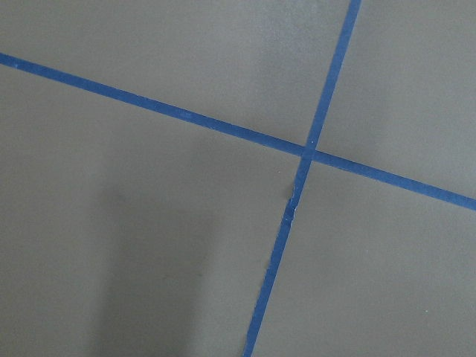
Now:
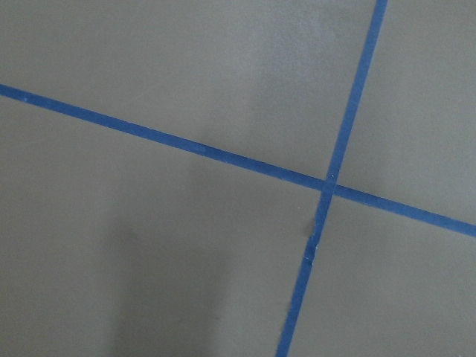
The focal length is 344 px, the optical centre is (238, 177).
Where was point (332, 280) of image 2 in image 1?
[309, 240]
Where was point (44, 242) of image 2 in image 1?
[36, 202]
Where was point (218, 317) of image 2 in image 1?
[202, 274]
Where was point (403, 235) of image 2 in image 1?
[377, 198]
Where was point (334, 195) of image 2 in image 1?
[313, 161]
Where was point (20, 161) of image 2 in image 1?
[12, 125]
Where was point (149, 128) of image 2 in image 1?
[137, 94]
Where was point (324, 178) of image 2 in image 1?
[304, 144]
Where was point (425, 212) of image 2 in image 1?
[398, 177]
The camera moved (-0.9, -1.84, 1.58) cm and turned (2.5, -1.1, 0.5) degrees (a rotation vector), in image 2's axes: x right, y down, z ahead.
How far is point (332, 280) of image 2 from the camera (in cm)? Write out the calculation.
In image 1: (309, 240)
Lens distortion: small
Without the rotation = (309, 240) rotated by (-2.5, 1.1, -0.5) degrees = (317, 255)
Disparity in y = 255 - 280 = -25 px
Pixels from centre = 255 - 177 = 78 px
Depth = (focal length * move down - pixels from centre * move ahead) / disparity = (344 * (-1.84) - 78 * 1.58) / (-25) = (-632.96 - 123.24) / (-25) = -756.2 / (-25) = 30.2 cm
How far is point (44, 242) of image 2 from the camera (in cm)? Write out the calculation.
In image 1: (36, 202)
Lens distortion: small
Without the rotation = (36, 202) rotated by (-2.5, 1.1, -0.5) degrees = (44, 219)
Disparity in y = 219 - 242 = -23 px
Pixels from centre = 219 - 177 = 42 px
Depth = (focal length * move down - pixels from centre * move ahead) / disparity = (344 * (-1.84) - 42 * 1.58) / (-23) = (-632.96 - 66.36) / (-23) = -699.32 / (-23) = 30.4 cm
